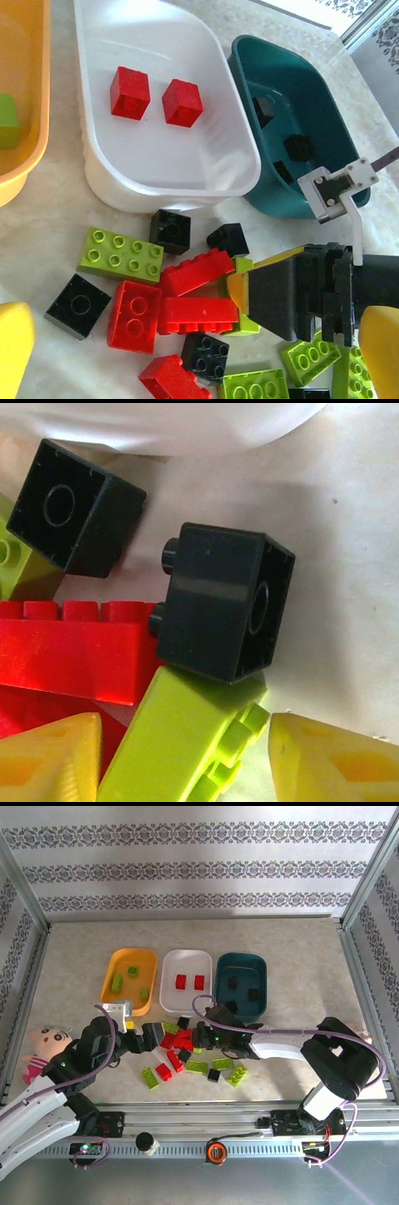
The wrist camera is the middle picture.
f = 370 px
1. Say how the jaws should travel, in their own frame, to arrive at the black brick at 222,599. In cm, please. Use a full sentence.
The displacement from the fingertips to the black brick at 222,599 in the end-effector frame is 0.7 cm right, 3.9 cm up and 0.2 cm back.
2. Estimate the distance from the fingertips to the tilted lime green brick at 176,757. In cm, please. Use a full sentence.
The distance separating the tilted lime green brick at 176,757 from the fingertips is 1.6 cm.
